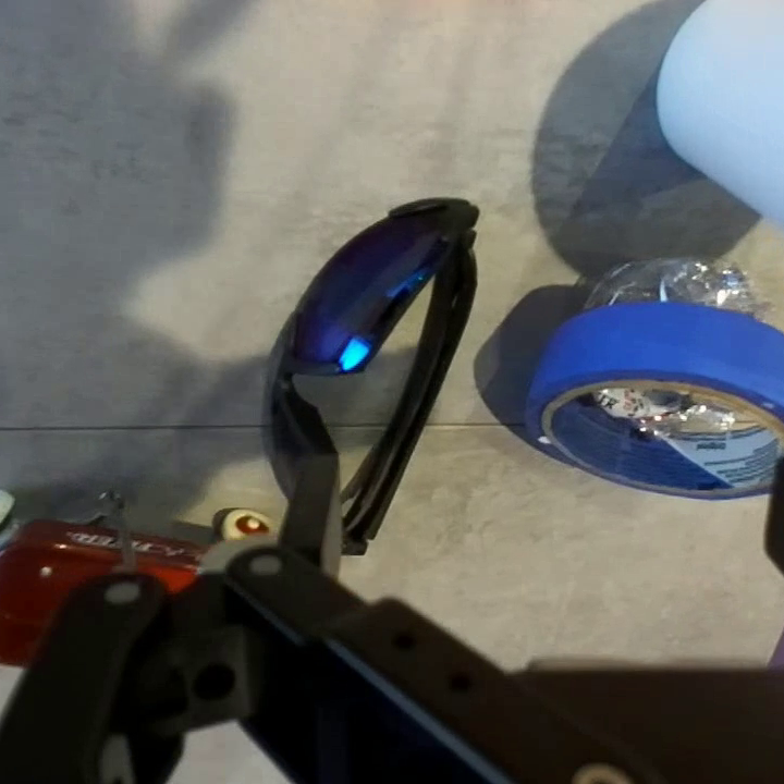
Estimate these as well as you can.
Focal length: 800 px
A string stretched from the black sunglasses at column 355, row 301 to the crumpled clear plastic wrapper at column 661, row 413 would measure 12.1 cm.
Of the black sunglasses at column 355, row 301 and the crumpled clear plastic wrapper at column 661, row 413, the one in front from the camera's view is the black sunglasses.
